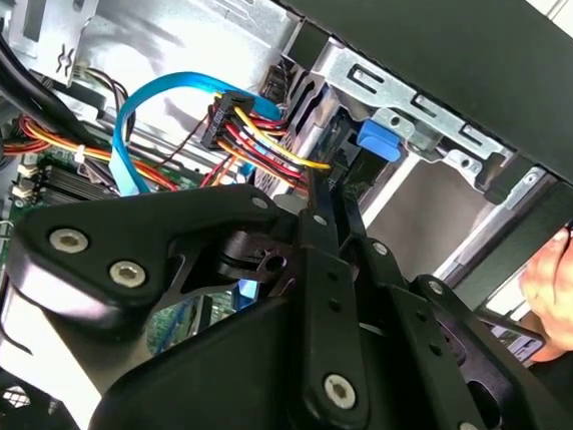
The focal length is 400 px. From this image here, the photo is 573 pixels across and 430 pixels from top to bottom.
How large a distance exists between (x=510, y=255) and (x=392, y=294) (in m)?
0.094

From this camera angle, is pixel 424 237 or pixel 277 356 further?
pixel 424 237

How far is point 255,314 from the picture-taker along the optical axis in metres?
0.081

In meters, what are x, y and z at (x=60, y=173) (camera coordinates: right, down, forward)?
(-0.169, -0.031, 0.299)

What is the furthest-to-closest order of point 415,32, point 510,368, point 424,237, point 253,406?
point 424,237 → point 415,32 → point 510,368 → point 253,406

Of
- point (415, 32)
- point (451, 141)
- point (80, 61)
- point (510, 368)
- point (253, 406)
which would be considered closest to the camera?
point (253, 406)

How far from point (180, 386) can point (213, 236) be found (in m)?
0.044

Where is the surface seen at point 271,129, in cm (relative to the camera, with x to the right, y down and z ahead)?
(-0.7, -4.2, 19.8)

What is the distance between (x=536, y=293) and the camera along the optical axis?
388mm

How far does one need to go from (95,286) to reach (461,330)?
0.294 ft

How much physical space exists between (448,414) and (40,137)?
0.720 ft

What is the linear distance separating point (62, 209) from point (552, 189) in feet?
0.533

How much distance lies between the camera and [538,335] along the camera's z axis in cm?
45.7

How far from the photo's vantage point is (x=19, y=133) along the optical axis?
0.895ft

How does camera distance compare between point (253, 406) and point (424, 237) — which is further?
point (424, 237)

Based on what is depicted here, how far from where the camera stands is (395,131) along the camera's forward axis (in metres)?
0.149

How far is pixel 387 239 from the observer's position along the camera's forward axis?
0.877 ft

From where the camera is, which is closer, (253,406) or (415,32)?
(253,406)

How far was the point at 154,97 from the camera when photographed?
29.6cm

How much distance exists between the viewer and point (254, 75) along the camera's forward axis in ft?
0.947

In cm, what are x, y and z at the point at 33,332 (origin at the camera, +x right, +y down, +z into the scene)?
(-4.6, 2.1, 7.2)

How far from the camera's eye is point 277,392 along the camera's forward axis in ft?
0.218

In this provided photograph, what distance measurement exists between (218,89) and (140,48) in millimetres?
134
